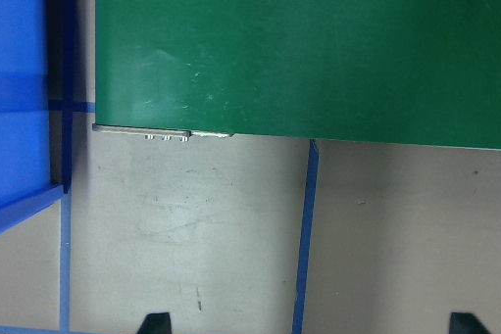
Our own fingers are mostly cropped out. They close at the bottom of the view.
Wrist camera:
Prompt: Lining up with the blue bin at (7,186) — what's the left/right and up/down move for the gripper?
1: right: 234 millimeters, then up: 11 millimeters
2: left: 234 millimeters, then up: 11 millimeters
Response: 2

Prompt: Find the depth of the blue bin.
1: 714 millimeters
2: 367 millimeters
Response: 2

